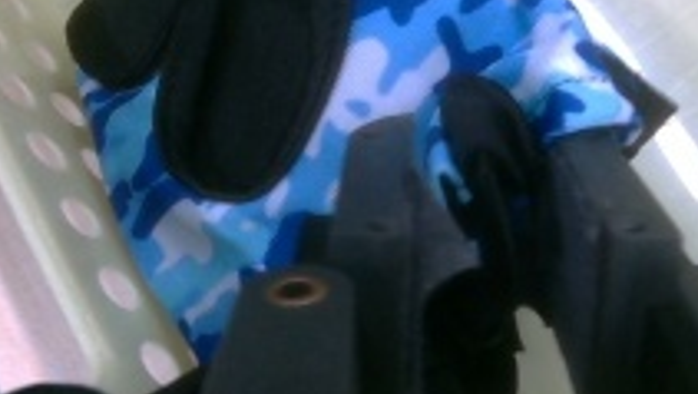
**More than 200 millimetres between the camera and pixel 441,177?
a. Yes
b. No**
b.

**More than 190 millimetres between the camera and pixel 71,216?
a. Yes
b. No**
b.

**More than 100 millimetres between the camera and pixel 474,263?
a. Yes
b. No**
b.

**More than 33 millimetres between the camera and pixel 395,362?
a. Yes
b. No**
a.

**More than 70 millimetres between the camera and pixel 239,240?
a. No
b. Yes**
b.

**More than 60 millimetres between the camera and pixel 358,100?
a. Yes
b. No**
a.

